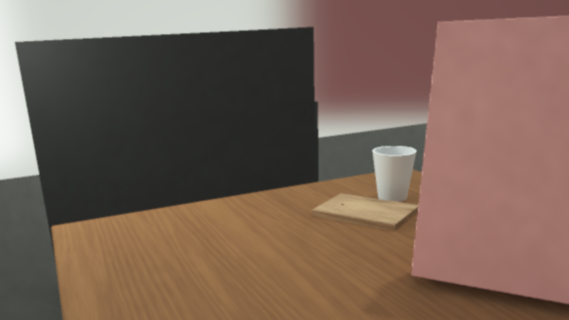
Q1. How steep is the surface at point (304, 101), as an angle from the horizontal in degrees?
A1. 90 deg

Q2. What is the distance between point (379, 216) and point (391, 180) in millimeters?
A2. 84 millimetres

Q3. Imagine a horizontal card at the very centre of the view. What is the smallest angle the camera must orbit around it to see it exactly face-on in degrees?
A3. 76 deg

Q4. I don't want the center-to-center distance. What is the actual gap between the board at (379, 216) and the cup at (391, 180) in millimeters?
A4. 18 millimetres

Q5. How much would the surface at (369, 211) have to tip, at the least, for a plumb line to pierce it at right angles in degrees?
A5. 0 deg

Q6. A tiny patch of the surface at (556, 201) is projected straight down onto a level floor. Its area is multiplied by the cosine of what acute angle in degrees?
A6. 77 deg

